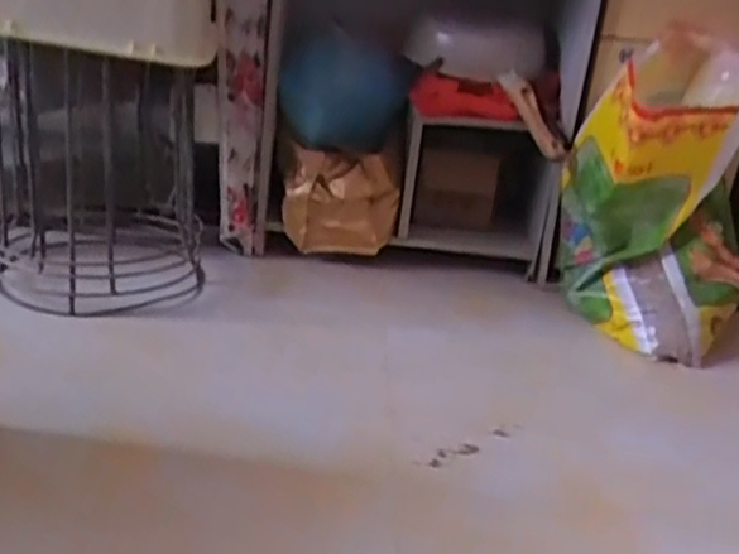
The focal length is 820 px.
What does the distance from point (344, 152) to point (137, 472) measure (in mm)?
684

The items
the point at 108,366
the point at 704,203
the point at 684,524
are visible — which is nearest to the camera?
the point at 684,524

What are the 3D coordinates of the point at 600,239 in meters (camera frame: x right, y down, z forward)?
(0.336, -0.055, 1.225)

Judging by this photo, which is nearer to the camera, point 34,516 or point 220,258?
point 34,516

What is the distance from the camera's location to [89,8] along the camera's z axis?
1.029 meters

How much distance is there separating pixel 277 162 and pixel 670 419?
730 millimetres

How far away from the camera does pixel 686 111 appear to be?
40.53 inches

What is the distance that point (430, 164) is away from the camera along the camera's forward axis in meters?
1.374

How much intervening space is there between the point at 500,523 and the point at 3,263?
0.788 metres

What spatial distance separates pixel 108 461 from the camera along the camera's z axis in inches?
33.48

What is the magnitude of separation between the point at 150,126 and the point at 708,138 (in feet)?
2.662

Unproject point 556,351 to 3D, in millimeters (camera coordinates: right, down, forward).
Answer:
(254, 102, 1139)

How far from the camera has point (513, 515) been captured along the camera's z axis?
0.901 meters

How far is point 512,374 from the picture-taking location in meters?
1.076

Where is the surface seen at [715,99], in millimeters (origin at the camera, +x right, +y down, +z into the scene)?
(469, -242, 1151)

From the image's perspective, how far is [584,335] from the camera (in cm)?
121.0

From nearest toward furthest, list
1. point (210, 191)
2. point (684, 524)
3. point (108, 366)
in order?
1. point (684, 524)
2. point (108, 366)
3. point (210, 191)

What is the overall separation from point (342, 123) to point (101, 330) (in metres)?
0.594

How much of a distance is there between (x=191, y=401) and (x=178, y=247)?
349mm

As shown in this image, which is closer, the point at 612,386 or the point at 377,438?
the point at 377,438

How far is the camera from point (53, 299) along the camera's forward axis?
3.797 ft

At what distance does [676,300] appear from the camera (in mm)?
1189
